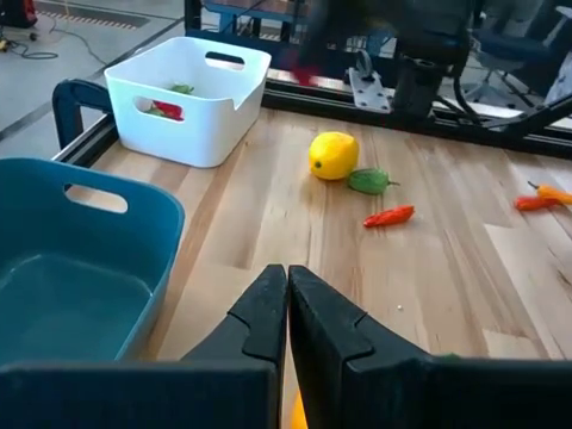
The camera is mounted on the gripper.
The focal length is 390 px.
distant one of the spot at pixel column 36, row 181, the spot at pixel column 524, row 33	spot at pixel column 524, row 33
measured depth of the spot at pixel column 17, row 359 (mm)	213
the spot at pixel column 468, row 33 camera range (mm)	483
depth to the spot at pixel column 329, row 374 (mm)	68
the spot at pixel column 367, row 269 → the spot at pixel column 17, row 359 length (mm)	257
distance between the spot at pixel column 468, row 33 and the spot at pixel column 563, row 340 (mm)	360
